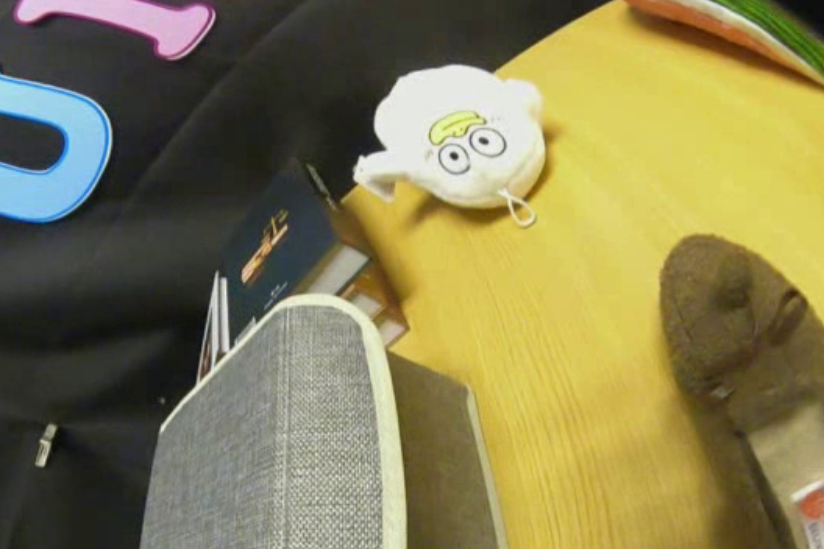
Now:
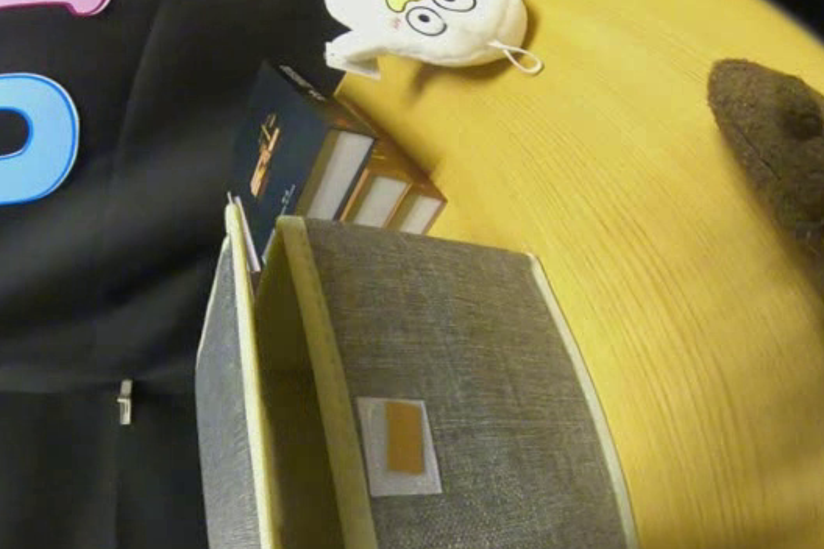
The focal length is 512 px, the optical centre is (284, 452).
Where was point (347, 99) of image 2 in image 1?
[351, 213]
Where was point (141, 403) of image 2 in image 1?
[59, 450]
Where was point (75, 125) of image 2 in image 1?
[103, 163]
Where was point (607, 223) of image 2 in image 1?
[541, 368]
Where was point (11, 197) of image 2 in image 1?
[16, 212]
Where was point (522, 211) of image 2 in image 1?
[471, 348]
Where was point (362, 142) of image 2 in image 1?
[358, 258]
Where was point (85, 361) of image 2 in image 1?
[19, 394]
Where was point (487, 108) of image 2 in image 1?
[472, 250]
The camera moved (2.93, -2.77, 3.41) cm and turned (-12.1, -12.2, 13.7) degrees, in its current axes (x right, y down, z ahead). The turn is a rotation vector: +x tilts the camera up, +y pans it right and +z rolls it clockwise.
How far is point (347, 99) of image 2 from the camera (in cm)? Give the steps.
Match in image 1: (351, 213)
Lens distortion: too large to triangulate
Depth ≈ 47.1 cm
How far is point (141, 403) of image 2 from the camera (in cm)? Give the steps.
Match in image 1: (59, 450)
Lens distortion: too large to triangulate
Depth ≈ 123.3 cm
